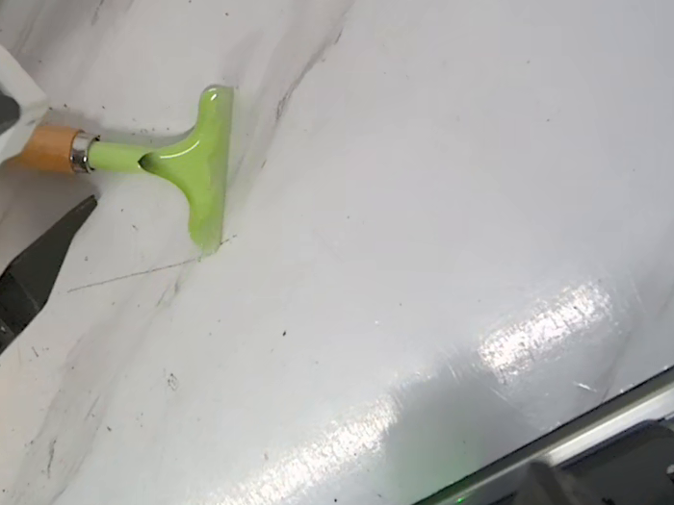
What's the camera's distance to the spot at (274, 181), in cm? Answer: 31.3 centimetres.
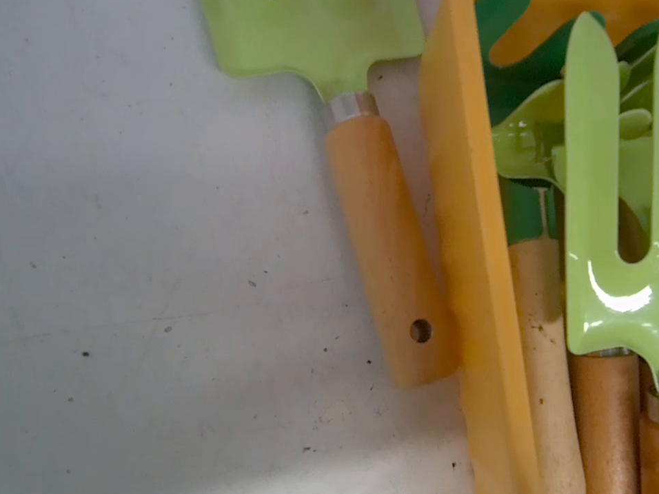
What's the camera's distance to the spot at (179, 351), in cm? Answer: 14.9 centimetres.
